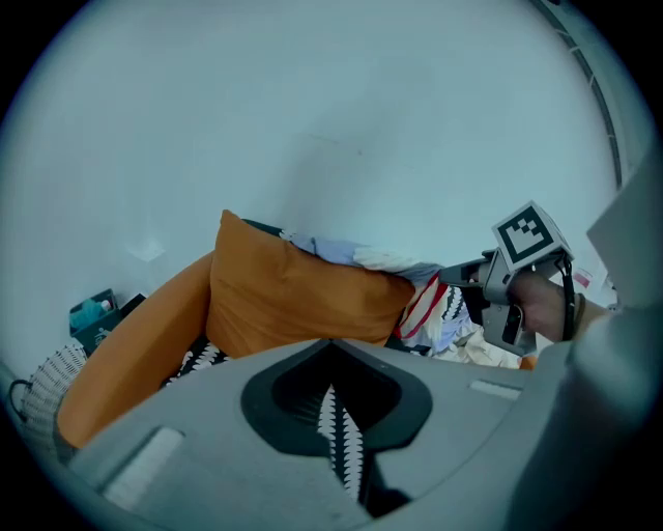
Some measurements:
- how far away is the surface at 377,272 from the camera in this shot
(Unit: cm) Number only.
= 36.3
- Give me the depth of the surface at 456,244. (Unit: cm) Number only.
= 47.3
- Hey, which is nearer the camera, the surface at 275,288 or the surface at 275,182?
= surface at 275,288
